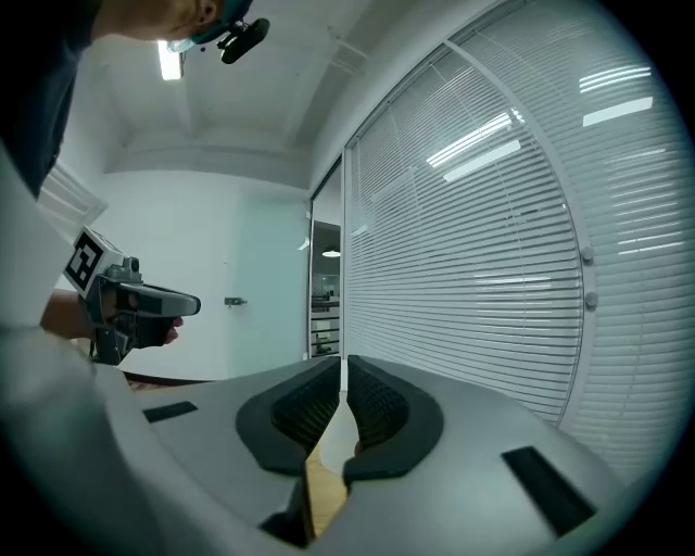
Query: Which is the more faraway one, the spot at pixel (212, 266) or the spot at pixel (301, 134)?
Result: the spot at pixel (301, 134)
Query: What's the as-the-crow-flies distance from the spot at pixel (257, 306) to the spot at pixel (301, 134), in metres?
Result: 2.62 m
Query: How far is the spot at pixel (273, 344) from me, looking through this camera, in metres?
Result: 1.67 m
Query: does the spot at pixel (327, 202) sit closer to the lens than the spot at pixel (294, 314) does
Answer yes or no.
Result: no
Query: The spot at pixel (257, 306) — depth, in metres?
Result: 1.64 m
